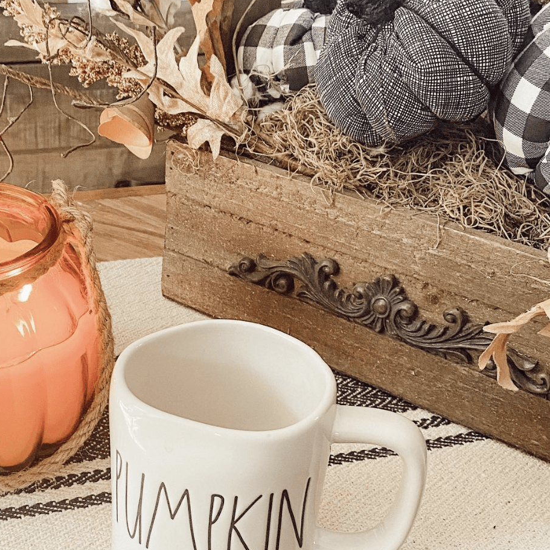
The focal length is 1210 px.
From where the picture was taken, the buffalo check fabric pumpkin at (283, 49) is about 70.4 centimeters away.
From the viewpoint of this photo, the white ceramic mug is 49.3 centimeters away.
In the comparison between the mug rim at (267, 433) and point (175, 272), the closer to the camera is the mug rim at (267, 433).
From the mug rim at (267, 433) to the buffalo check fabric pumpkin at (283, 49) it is 29.9 centimeters.
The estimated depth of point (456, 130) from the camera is 67.3 centimeters.
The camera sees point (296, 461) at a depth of 49.7 centimeters.
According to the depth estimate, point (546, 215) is 63.8 centimeters from the camera.
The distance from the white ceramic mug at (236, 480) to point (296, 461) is 2.6 centimeters.
